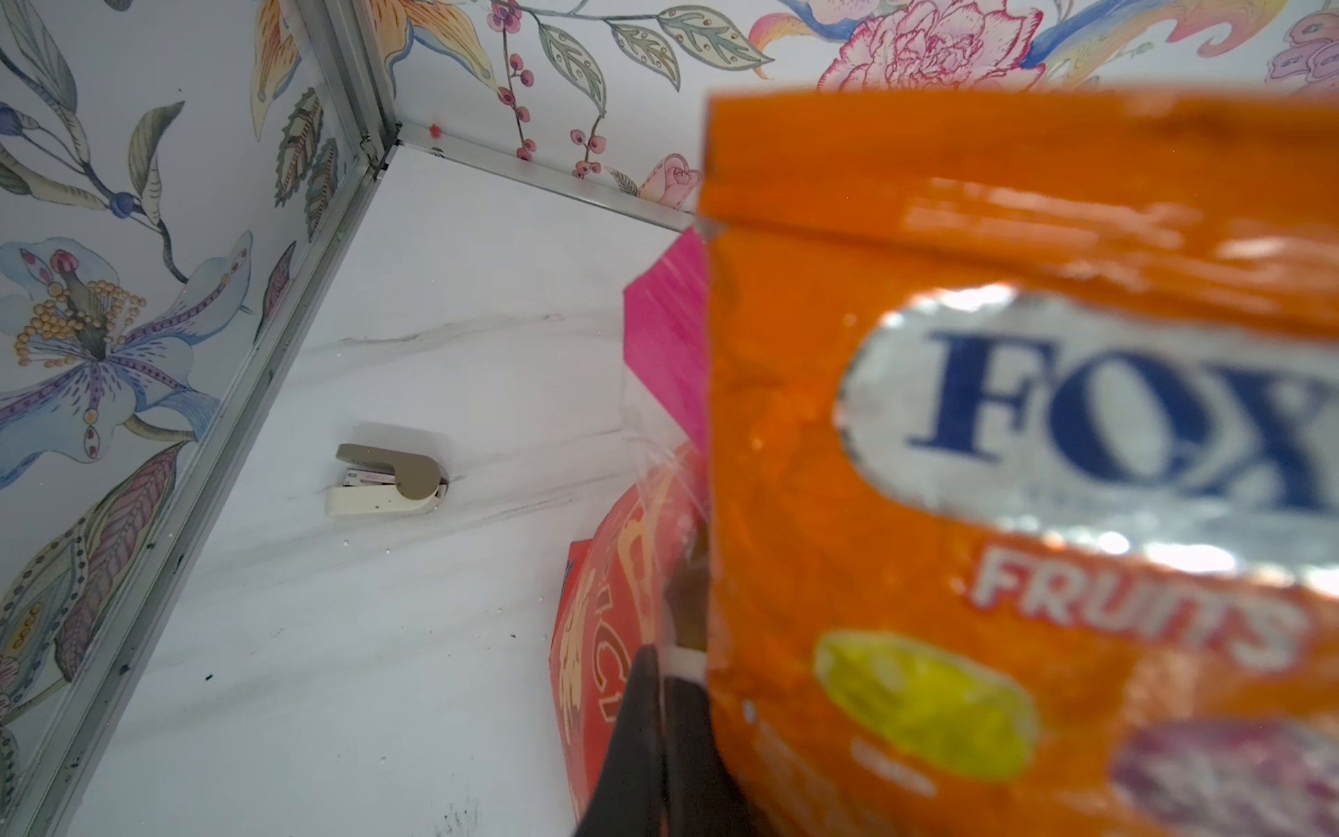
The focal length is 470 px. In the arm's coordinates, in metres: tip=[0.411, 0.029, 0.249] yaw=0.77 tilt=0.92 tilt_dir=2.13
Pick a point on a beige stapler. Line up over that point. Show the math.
Beige stapler: pixel (392, 480)
Where the gripper would land: (663, 674)
Error right in the picture: about -0.118 m
Error up in the picture: about 0.089 m
Picture right, in the arm's axes = (cos(yaw), sin(yaw)) = (cos(0.77), sin(0.77)) = (0.718, 0.696)
Picture up, in the arm's axes = (-sin(yaw), cos(yaw)) = (-0.696, 0.718)
Move = error right * picture right + error up * picture up = -0.118 * (0.718, 0.696) + 0.089 * (-0.696, 0.718) = (-0.147, -0.018) m
Target = tip + move = (0.411, 0.029) + (-0.147, -0.018) = (0.264, 0.011) m
Distance to move = sqrt((-0.147)^2 + (-0.018)^2) = 0.148 m
Lined up to begin with (within 0.02 m)? 0.148 >= 0.02, so no
